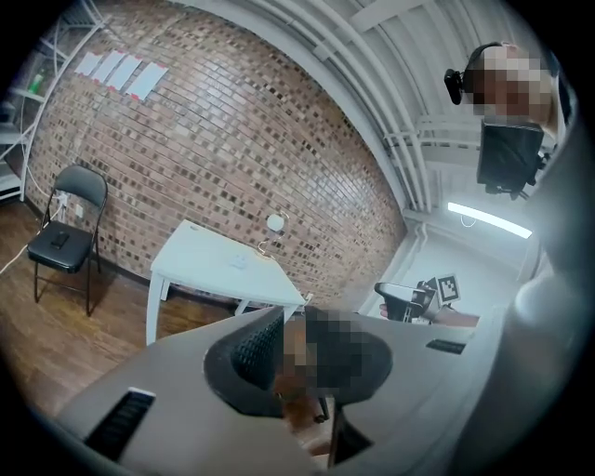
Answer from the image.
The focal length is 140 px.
Operator: How far does the camera sit from the card stand at (240, 262)? Reply in plain English.
Robot: The card stand at (240, 262) appears at a camera distance of 74.2 cm.
Operator: Estimate depth: the spot at (391, 121). Reply in plain English.
Robot: The estimated depth of the spot at (391, 121) from the camera is 104.0 cm.
Operator: Camera-to-spot at (356, 148) range? Reply in plain English.
Robot: The z-distance from the camera to the spot at (356, 148) is 139.1 cm.
Operator: Is the spot at (243, 178) nearer the camera than the spot at (166, 254) is? Answer yes or no.
Robot: no
Operator: From where this photo was taken, how far away is the spot at (278, 227)? Reply in plain English.
Robot: Along the camera's viewing axis, the spot at (278, 227) is 111.8 cm out.
